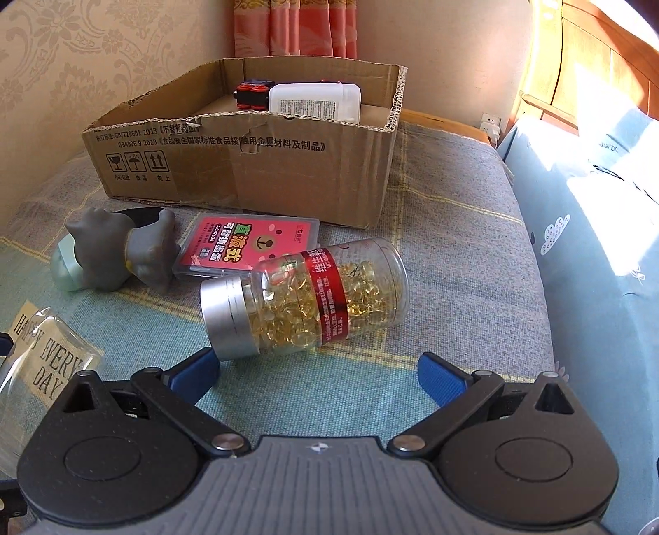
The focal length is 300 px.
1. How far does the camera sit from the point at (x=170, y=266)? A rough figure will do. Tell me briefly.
Somewhere near 172 mm.
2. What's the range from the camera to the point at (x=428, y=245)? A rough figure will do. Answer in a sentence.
The depth is 205 mm.
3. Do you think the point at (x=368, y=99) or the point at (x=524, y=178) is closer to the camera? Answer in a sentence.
The point at (x=368, y=99) is closer.
